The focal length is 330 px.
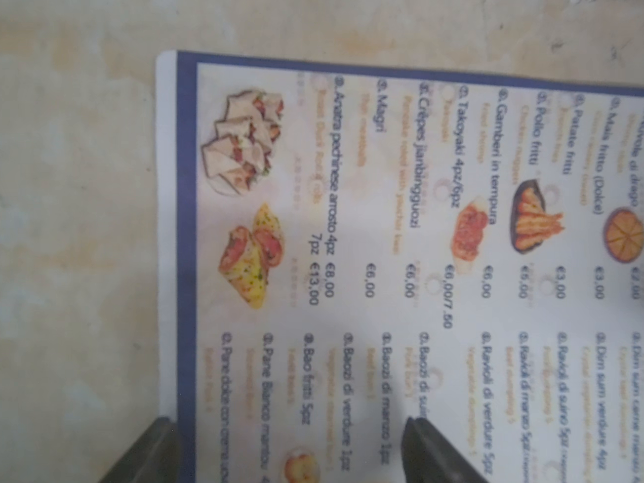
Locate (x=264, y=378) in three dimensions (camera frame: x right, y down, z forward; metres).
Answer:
(-0.017, 0.037, 0.093)

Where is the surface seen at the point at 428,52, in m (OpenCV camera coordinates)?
(0.030, -0.051, 0.100)

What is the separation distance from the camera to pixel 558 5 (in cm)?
11.0

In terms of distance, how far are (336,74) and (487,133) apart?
0.160ft

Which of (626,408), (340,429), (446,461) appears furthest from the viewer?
(626,408)

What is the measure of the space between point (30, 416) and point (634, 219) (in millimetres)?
189

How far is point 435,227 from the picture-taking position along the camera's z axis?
104mm

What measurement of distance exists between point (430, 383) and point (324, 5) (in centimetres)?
10.8

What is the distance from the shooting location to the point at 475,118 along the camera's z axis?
0.345 ft

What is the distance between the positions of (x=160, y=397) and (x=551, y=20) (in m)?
0.154

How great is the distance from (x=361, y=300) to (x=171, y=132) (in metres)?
0.069

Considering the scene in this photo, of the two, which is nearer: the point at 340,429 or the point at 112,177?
the point at 112,177

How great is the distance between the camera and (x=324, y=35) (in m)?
0.092

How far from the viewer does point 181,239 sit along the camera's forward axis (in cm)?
8.5

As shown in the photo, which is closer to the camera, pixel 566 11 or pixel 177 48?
pixel 177 48

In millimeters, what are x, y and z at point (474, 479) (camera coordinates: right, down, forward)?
(31, 47, 74)

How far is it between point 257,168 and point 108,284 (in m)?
0.049

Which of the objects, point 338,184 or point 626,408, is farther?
point 626,408

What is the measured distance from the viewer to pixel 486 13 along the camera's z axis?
0.341 feet

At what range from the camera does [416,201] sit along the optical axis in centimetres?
10.2

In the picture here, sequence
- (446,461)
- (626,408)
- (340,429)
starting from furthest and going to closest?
1. (626,408)
2. (340,429)
3. (446,461)

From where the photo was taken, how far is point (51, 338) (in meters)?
0.078

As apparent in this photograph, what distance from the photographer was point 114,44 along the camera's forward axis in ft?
0.257
